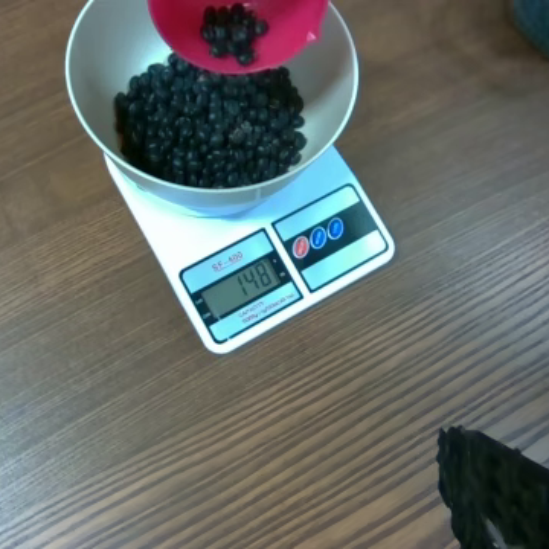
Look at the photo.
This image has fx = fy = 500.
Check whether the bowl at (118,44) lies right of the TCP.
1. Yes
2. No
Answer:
2.
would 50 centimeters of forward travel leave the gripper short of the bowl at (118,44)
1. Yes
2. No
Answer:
2.
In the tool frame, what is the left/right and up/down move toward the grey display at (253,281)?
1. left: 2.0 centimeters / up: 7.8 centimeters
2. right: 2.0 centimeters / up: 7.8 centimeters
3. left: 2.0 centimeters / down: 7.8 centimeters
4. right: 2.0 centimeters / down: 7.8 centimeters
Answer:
4.
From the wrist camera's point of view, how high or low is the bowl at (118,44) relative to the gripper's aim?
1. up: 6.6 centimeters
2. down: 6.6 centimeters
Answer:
1.
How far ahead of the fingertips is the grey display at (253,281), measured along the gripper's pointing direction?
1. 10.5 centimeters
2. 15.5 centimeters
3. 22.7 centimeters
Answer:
3.
